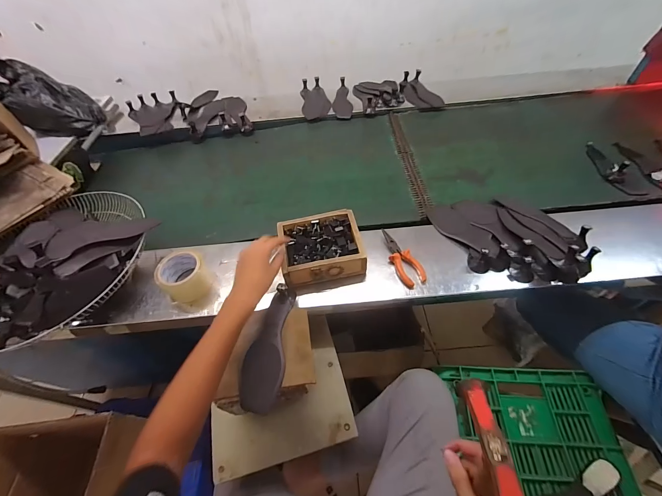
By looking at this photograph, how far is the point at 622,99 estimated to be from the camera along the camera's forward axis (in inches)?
41.29

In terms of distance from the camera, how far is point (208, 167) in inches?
37.89

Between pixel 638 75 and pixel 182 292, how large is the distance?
1659 millimetres

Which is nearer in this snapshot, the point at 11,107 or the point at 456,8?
the point at 11,107

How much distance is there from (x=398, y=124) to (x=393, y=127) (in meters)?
0.023

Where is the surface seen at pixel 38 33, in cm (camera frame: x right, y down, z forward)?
(-152.6, -112.2, 151.3)

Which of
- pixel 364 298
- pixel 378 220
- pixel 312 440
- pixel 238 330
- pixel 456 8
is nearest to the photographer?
pixel 238 330

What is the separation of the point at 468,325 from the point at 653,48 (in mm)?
1193

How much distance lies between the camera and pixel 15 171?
2.696 feet

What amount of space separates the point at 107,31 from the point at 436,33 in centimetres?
183.9

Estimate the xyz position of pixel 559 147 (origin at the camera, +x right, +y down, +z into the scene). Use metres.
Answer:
(0.682, -0.300, 0.866)

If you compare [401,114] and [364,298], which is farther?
[401,114]

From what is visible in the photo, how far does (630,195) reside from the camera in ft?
2.478

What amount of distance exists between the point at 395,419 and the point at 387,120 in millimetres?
928

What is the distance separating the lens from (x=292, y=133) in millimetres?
1044

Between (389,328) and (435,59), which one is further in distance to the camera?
(435,59)

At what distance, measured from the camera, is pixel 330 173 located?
0.907 meters

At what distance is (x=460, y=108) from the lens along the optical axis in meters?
1.056

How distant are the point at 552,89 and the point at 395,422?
1435mm

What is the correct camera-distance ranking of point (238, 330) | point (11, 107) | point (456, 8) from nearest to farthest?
point (238, 330) → point (11, 107) → point (456, 8)

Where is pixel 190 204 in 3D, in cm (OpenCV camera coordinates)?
(-40.4, -12.5, 83.2)

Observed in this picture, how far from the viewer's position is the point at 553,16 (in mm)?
1601

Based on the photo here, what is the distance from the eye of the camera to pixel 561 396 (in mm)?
675
